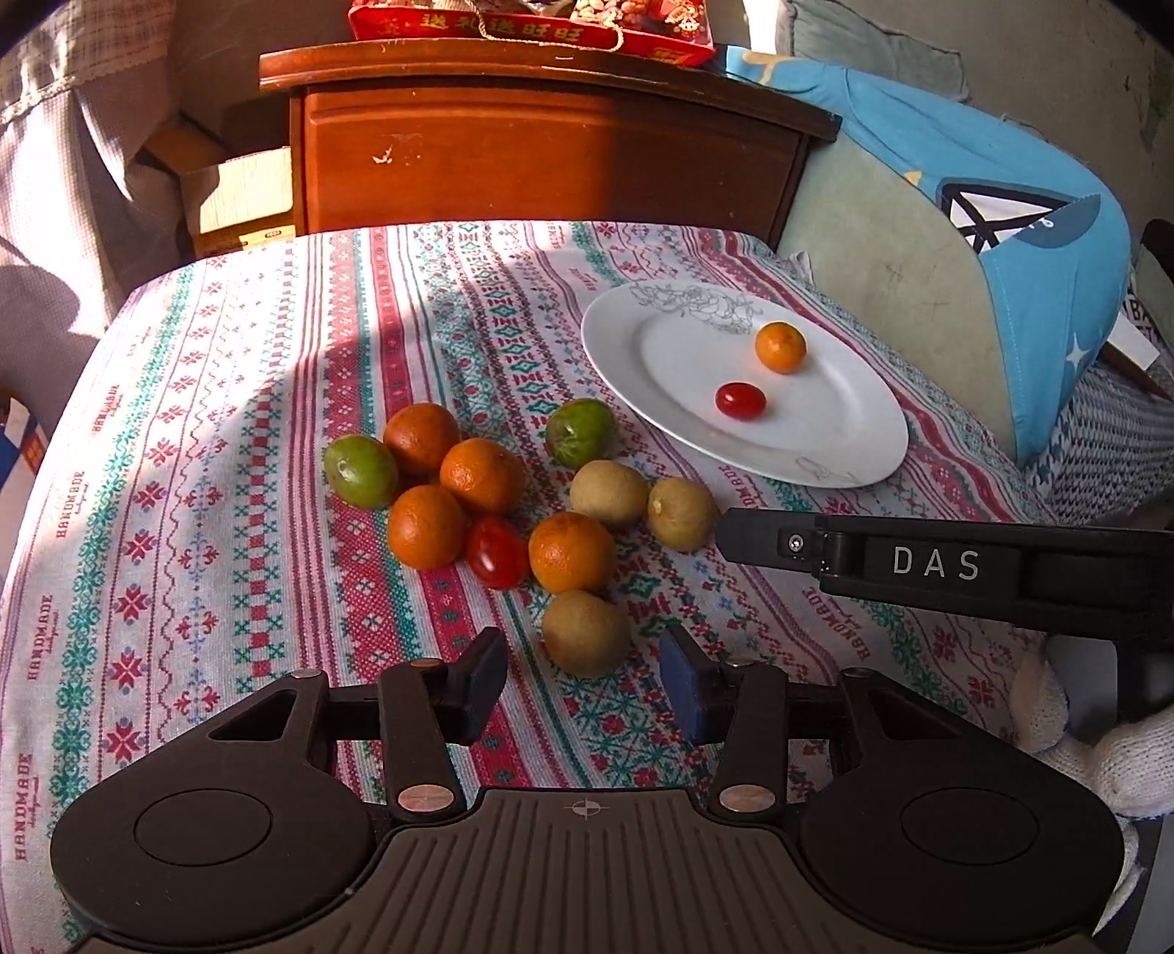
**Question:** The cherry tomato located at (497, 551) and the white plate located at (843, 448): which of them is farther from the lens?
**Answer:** white plate

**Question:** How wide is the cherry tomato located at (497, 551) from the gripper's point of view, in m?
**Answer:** 0.020

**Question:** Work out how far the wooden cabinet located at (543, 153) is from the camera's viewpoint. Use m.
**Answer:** 0.367

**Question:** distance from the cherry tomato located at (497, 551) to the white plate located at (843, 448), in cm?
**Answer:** 19.5

